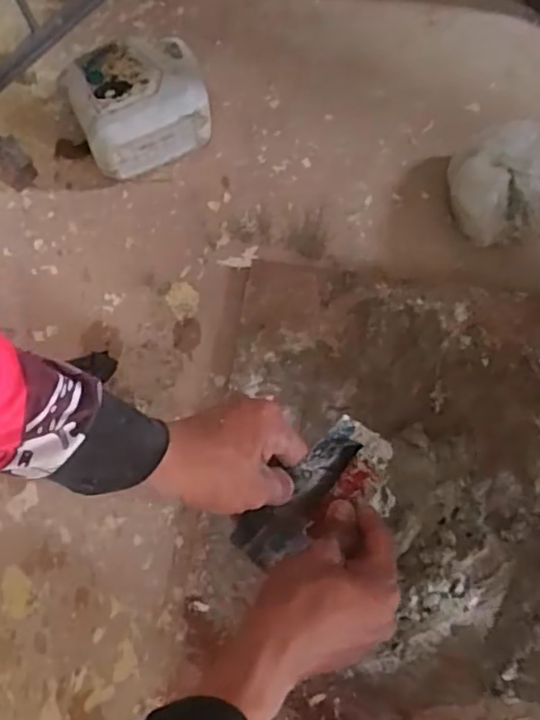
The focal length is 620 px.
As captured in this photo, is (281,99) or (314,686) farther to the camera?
(281,99)

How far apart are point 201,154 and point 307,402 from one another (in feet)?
1.185

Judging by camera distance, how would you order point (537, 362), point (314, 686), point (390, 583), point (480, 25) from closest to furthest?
point (390, 583) < point (314, 686) < point (537, 362) < point (480, 25)

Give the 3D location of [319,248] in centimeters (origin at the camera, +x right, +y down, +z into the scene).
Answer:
(6.0, -13.7, 75.9)

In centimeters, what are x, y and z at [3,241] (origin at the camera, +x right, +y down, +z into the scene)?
(-33.0, -14.7, 75.4)

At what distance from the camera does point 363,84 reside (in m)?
0.855

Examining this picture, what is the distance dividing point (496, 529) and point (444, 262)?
0.312 meters

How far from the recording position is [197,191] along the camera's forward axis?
2.576 ft

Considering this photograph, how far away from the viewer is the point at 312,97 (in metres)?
0.841

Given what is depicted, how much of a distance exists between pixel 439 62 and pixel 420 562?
2.236 feet

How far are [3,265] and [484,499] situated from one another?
1.997 feet

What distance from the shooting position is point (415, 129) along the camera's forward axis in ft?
2.754

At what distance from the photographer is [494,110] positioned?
0.852 m

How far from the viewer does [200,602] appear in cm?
60.4

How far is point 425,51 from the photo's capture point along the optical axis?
884 mm

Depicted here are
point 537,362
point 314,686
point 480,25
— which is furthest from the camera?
point 480,25

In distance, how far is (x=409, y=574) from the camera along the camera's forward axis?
0.587 meters

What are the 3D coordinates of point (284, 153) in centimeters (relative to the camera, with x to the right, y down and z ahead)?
(1.9, -27.2, 81.5)

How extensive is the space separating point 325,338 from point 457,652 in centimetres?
34.0

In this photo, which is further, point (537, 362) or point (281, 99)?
point (281, 99)

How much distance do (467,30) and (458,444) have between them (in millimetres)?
636

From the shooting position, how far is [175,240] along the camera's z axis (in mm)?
761

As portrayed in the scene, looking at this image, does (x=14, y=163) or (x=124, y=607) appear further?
(x=14, y=163)
